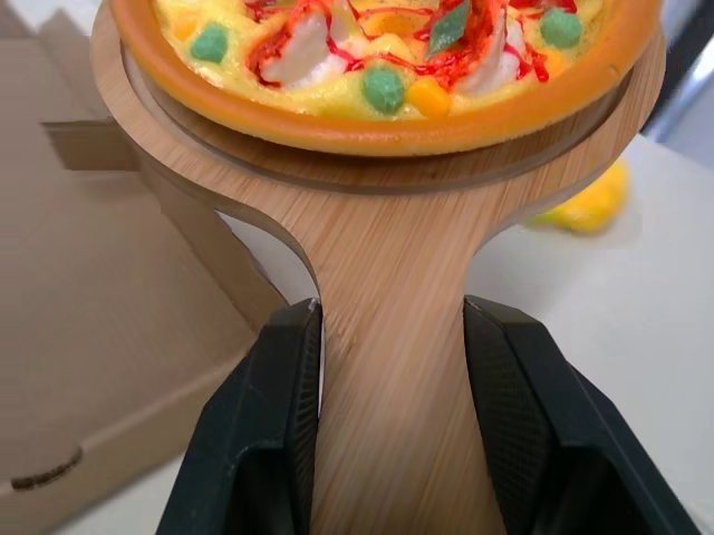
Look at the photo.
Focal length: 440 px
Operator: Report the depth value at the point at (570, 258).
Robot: Around 30.5 cm.
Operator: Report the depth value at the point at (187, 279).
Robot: Around 22.5 cm.
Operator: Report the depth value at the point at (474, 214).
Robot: Around 11.1 cm.
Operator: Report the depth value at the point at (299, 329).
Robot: Around 7.9 cm.
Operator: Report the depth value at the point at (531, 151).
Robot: Around 11.7 cm.
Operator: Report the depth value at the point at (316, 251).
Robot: Around 10.7 cm.
